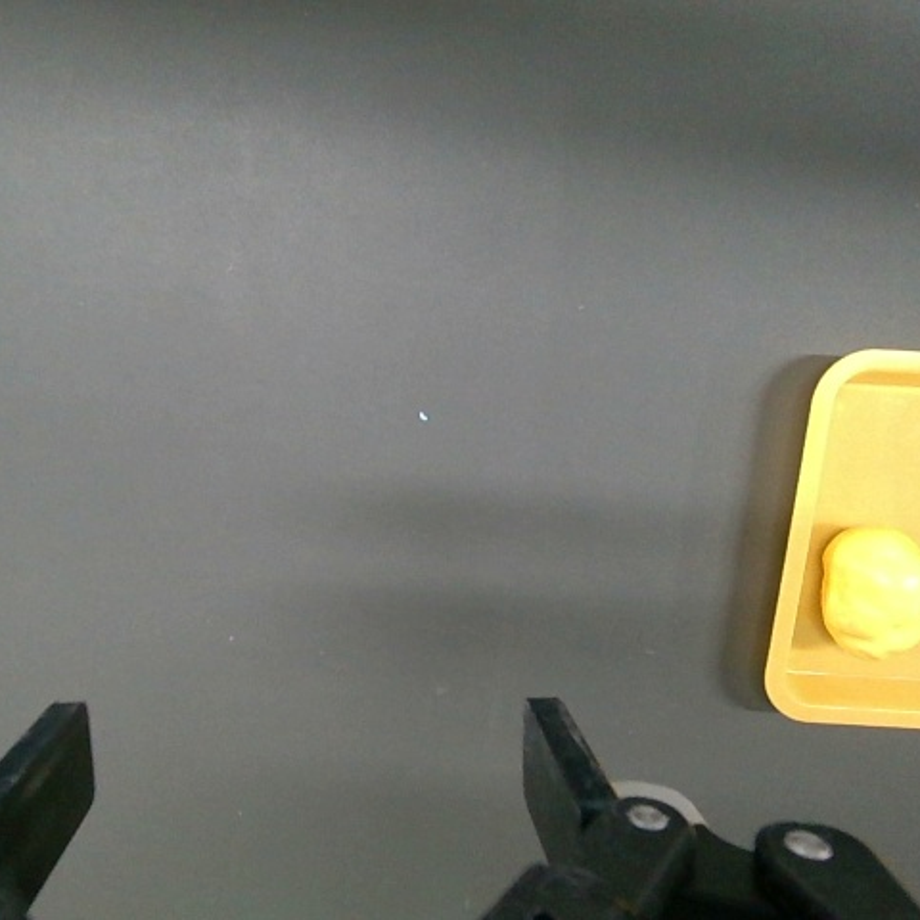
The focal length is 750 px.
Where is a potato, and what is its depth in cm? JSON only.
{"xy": [878, 591], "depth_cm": 47.9}
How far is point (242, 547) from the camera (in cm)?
53.4
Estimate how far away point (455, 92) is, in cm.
47.7
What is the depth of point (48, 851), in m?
0.13
